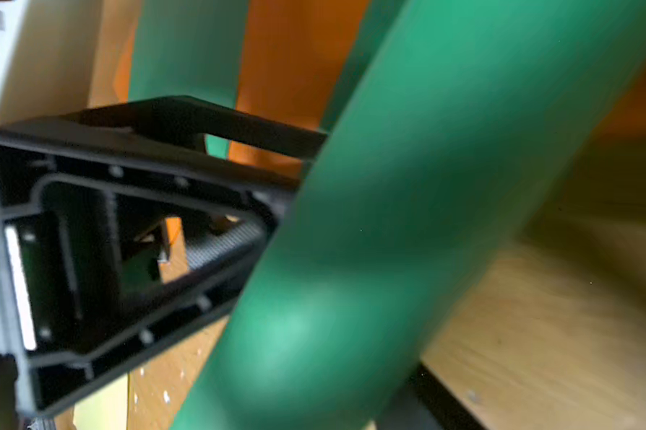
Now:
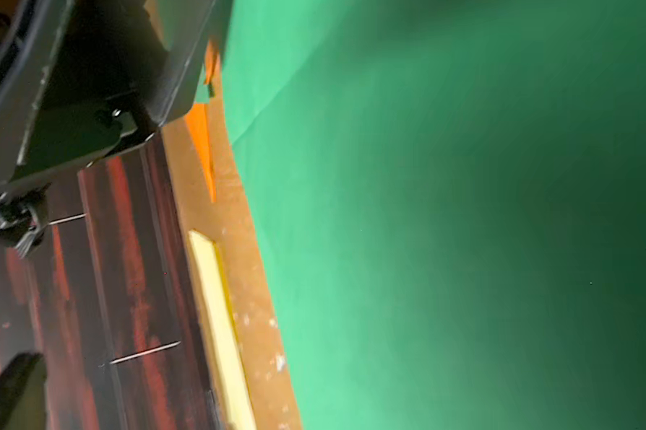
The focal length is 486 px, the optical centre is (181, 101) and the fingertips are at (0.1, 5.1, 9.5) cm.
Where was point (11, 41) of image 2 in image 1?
[195, 298]
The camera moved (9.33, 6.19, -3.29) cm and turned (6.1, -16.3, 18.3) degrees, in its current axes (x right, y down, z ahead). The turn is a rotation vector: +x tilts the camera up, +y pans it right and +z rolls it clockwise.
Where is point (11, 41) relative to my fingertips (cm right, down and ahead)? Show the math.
Match in image 1: (195, 298)
Lens distortion: small
With the camera's turn undone = (195, 298) rotated by (-6.1, 16.3, -18.3) degrees = (421, 337)
Shift in x = 421 - 11 = 410 px
Pixels from centre = 421 - 181 = 240 px
Depth = (focal length * move right - pixels from centre * move ahead) / shift = (486 * 9.33 - 240 * (-3.29)) / 410 = (4534.38 - (-789.6)) / 410 = 5323.98 / 410 = 13.0 cm
Right of the camera = (x - centre x) * depth / focal length = (11 - 181) * 13.0 / 486 = -4.5 cm
Down from the camera = (y - centre y) * depth / focal length = (41 - 101) * 13.0 / 486 = -1.6 cm
Offset = (right, down, depth) - fingertips = (-4.5, -1.6, 13.0) - (0.1, 5.1, 9.5) = (-4.6, -6.7, 3.5) cm
Would closing now pinch that exact spot? no
